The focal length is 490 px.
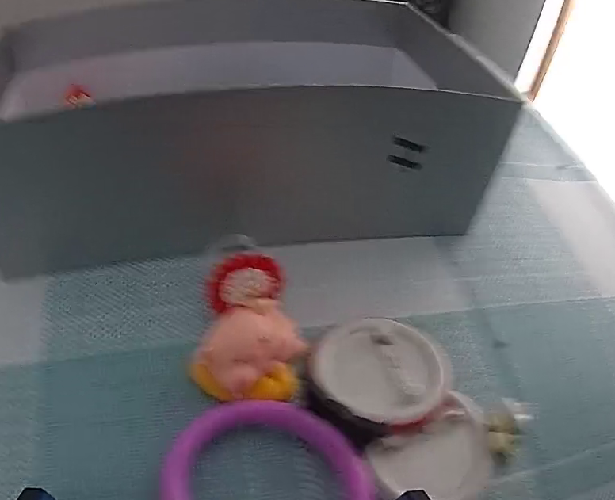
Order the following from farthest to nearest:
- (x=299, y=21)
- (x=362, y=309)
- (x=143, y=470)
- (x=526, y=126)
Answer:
(x=526, y=126) > (x=299, y=21) > (x=362, y=309) > (x=143, y=470)

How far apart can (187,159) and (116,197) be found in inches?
0.98

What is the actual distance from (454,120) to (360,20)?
0.312 feet

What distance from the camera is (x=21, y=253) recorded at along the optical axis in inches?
5.68

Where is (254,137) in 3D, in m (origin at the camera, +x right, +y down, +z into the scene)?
(-0.014, -0.033, 0.140)

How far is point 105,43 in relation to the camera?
19.2cm

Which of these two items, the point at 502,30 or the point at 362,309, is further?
the point at 502,30

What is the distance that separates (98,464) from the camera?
4.43 inches

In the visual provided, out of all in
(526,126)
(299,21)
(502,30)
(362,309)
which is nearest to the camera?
(362,309)

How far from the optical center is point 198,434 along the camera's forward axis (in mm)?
115

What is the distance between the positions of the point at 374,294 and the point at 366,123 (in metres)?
0.058

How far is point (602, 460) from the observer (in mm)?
135

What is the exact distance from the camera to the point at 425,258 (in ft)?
0.601

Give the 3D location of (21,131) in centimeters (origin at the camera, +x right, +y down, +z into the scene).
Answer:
(-7.5, -3.7, 11.5)

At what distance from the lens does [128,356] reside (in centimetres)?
13.7

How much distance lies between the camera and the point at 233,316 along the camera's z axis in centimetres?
12.7

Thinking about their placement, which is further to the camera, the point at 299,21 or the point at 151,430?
the point at 299,21

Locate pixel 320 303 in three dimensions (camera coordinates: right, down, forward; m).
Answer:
(0.004, 0.018, 0.161)

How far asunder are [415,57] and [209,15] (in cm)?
9.3

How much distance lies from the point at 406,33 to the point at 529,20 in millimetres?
285

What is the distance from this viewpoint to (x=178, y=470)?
0.351ft

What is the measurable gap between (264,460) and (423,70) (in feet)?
0.587

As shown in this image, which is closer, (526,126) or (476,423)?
(476,423)
